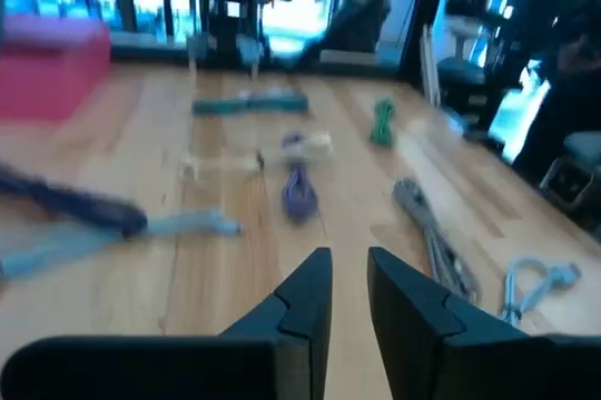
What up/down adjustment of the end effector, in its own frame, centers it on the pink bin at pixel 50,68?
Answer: 6.2 cm up
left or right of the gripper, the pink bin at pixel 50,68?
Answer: Left
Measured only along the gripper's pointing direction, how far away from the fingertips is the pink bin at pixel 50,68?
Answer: 30.5 cm
